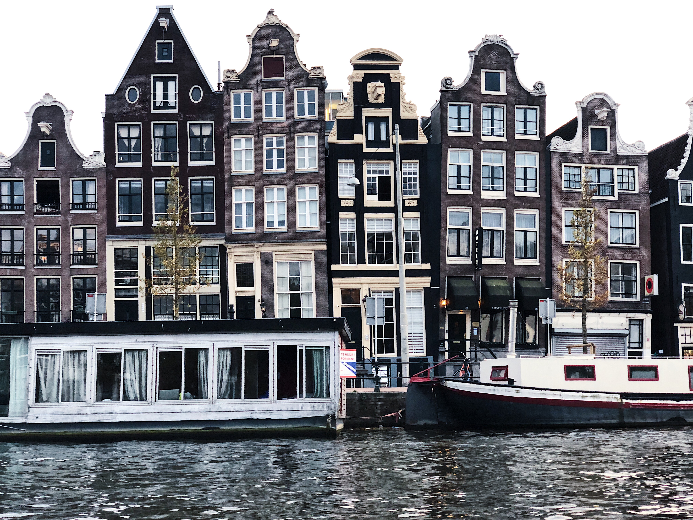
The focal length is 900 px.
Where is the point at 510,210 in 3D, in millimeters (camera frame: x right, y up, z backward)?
(9716, 2936, -53281)

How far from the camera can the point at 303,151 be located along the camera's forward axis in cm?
5275

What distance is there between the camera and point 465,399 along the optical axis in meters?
35.2

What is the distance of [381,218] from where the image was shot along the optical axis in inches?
2053

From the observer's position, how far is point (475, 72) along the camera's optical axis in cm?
5362

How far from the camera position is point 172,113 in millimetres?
53219

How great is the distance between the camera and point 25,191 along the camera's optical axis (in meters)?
52.8

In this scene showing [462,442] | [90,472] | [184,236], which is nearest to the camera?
[90,472]

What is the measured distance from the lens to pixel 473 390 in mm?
35125

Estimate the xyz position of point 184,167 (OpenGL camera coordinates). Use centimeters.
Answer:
(-960, 544, -5303)

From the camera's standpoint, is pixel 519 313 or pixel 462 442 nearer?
pixel 462 442

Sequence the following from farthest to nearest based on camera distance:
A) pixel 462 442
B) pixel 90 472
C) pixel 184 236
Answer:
1. pixel 184 236
2. pixel 462 442
3. pixel 90 472

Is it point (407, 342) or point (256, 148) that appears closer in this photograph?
point (407, 342)

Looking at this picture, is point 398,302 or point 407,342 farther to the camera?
point 398,302

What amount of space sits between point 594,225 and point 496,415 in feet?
65.2

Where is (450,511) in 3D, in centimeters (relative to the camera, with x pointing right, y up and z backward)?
(213, -517, -1845)

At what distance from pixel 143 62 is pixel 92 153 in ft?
20.5

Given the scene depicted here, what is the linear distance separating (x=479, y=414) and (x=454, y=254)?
1858 cm

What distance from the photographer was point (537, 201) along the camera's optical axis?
5372 centimetres

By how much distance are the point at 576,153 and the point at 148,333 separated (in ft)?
103

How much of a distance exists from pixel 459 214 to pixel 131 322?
24988 mm

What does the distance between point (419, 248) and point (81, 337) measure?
23.8 m

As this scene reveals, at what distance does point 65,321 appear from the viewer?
4472 centimetres
